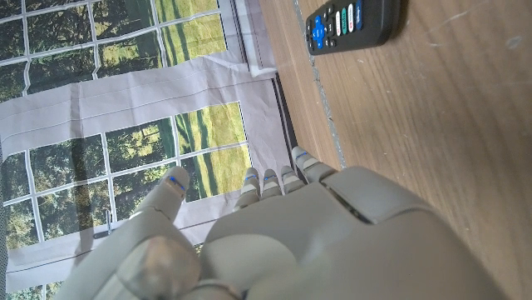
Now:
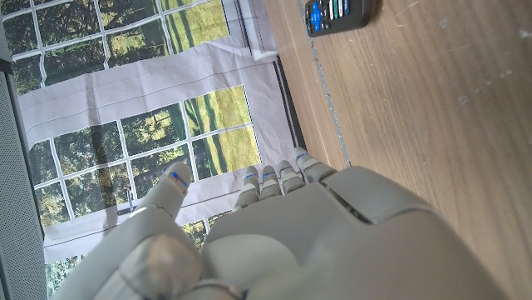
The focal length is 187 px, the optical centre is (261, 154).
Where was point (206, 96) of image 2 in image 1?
[199, 111]
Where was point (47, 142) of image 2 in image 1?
[22, 154]
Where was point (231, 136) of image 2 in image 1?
[224, 155]
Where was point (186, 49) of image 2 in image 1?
[181, 62]
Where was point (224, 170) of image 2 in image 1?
[215, 192]
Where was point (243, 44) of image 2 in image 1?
[241, 60]
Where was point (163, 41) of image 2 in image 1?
[157, 53]
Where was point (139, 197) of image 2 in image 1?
[119, 219]
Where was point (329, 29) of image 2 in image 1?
[335, 47]
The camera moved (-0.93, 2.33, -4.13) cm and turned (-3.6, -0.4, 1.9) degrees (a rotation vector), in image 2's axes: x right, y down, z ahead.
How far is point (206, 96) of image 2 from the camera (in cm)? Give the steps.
In image 1: (199, 111)
Lens distortion: small
With the camera's turn undone = (199, 111) rotated by (3.6, 0.4, -1.9) degrees = (198, 101)
Shift in x = 198 - 206 = -8 px, too small to triangulate
Depth by eye: about 55.8 cm
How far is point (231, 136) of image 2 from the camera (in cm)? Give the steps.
In image 1: (224, 155)
Lens distortion: small
With the camera's turn undone = (224, 155) rotated by (3.6, 0.4, -1.9) degrees = (225, 144)
Shift in y = 144 - 136 = 8 px, too small to triangulate
Depth by eye: about 54.9 cm
